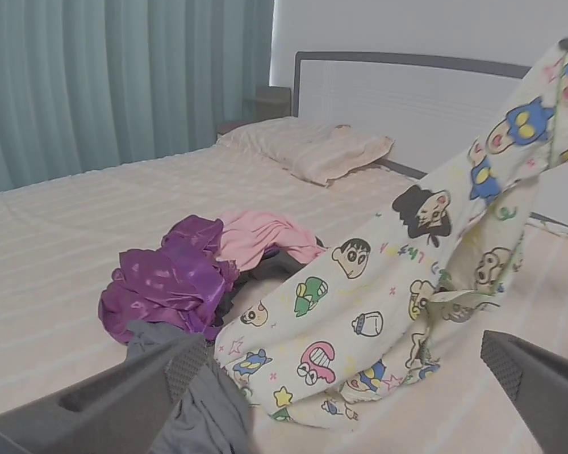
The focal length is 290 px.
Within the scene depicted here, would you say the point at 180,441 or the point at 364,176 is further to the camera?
the point at 364,176

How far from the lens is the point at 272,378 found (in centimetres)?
30.1

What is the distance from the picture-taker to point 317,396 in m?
0.324

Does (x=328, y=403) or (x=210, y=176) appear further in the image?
(x=210, y=176)

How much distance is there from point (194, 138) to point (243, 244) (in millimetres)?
1369

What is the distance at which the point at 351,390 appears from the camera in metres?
0.315

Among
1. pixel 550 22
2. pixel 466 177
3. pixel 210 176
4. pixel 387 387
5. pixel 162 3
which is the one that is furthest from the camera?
pixel 162 3

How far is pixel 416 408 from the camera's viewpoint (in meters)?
0.316

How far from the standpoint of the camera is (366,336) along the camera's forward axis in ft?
0.853

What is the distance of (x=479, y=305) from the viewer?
0.826ft

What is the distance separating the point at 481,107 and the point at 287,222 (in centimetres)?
71.1

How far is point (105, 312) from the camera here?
425mm

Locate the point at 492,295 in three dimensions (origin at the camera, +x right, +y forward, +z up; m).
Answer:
(0.196, 0.236, -0.072)

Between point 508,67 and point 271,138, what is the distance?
875mm

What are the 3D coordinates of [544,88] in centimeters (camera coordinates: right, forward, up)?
(20.1, 15.6, 10.6)

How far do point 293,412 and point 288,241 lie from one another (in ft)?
0.931

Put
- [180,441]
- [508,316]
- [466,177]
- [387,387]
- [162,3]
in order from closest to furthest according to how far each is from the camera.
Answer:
[466,177]
[180,441]
[387,387]
[508,316]
[162,3]

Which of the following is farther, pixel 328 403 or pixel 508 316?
pixel 508 316

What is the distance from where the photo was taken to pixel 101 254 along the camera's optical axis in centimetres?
61.5

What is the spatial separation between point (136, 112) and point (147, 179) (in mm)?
638

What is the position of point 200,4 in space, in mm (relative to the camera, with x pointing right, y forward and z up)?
(-493, 1290, 1145)

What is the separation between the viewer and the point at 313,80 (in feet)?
4.342

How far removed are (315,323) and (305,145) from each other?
31.85 inches
